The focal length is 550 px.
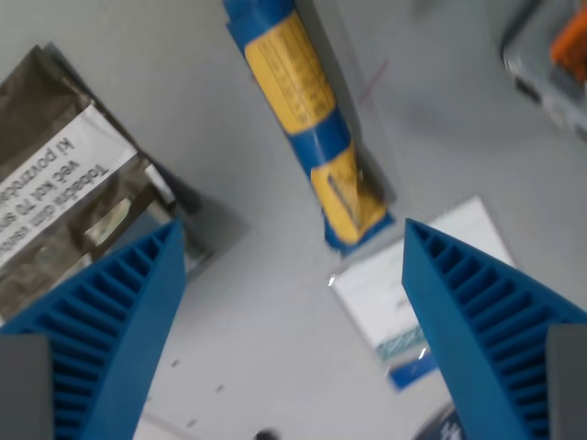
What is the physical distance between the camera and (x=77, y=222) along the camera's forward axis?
333mm

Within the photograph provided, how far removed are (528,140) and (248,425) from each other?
0.874ft

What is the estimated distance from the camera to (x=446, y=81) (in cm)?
30.7

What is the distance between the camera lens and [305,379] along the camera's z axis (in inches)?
15.09

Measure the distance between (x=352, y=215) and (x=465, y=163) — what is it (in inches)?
3.05

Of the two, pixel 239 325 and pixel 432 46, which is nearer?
pixel 432 46

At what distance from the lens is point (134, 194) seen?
0.327 m

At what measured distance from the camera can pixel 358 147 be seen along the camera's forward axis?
32.2 cm

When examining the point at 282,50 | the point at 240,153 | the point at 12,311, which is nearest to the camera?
the point at 282,50

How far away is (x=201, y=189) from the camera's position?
33.0 centimetres

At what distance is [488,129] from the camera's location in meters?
0.318

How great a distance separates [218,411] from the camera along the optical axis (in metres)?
0.393

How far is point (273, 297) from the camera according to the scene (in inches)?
14.14

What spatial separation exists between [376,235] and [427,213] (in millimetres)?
40

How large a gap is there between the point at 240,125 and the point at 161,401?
0.204 metres

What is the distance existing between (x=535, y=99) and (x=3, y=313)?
34.1 cm

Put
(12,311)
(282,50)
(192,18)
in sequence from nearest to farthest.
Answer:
(282,50) → (192,18) → (12,311)

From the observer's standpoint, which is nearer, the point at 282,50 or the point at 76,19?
the point at 282,50

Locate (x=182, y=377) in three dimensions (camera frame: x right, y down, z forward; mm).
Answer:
(-78, 104, 382)

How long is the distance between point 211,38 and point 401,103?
11.0 cm

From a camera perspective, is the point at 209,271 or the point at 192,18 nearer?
the point at 192,18

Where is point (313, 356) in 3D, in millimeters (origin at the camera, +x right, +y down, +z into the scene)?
(11, 88, 376)

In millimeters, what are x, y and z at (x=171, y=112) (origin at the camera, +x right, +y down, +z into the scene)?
(-70, -64, 313)
